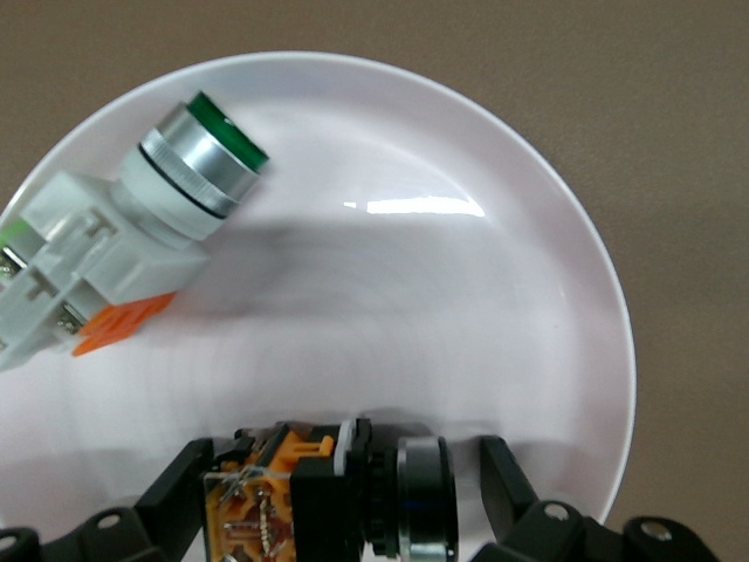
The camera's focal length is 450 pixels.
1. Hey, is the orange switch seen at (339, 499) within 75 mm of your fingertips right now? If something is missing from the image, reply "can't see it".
yes
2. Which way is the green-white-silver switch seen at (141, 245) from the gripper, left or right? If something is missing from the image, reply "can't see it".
left
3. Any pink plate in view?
yes
